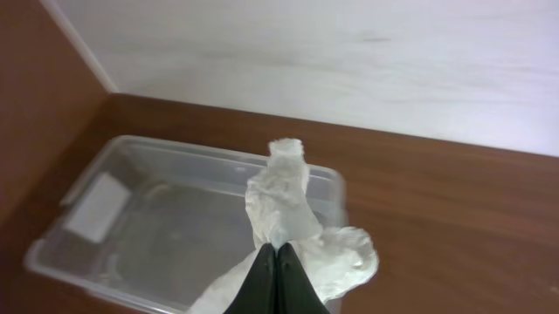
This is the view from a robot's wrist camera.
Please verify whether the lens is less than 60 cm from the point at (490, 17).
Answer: yes
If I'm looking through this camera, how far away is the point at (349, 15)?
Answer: 34.8 cm
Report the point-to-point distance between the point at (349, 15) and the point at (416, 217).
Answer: 28.5 cm
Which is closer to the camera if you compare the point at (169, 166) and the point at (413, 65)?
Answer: the point at (413, 65)
